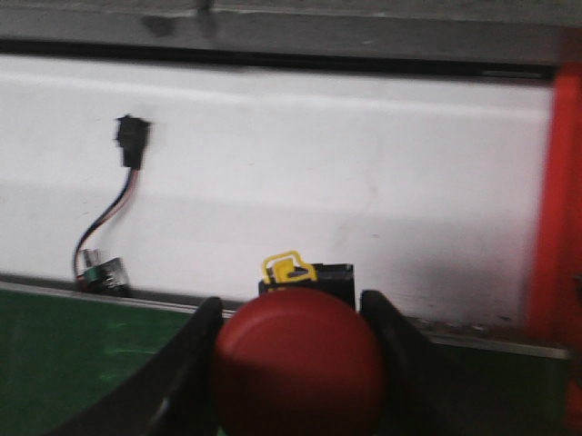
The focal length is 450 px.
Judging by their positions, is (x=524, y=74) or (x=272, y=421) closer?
(x=272, y=421)

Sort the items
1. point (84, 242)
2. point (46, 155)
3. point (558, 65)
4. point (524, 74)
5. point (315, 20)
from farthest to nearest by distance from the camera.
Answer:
point (46, 155) > point (84, 242) > point (524, 74) > point (558, 65) > point (315, 20)

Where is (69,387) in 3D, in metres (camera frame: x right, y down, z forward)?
(-0.130, 0.107, 0.268)

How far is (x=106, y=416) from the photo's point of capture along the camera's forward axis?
0.219 ft

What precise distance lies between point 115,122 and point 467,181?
27.3cm

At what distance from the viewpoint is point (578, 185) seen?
0.966 feet

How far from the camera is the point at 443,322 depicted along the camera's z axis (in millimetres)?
301

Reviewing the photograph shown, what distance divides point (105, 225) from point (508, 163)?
0.300m

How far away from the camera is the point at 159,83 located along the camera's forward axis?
360 mm

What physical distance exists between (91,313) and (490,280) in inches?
10.02

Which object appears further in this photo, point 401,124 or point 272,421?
point 401,124

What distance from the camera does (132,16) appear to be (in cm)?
26.9

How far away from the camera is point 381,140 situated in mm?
324

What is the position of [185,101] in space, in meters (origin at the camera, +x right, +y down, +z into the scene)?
(-0.081, -0.084, 0.355)

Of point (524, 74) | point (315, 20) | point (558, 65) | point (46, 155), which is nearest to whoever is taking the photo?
point (315, 20)

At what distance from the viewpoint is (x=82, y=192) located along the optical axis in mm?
360

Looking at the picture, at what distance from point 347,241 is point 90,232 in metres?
0.192

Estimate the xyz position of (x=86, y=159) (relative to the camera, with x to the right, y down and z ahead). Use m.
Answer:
(-0.162, -0.039, 0.363)

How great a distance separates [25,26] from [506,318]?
38.0 centimetres

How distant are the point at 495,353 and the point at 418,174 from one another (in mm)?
131

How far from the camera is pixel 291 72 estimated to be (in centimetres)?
34.3

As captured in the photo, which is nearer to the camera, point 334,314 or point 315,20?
point 334,314

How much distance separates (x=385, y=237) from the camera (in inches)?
12.42
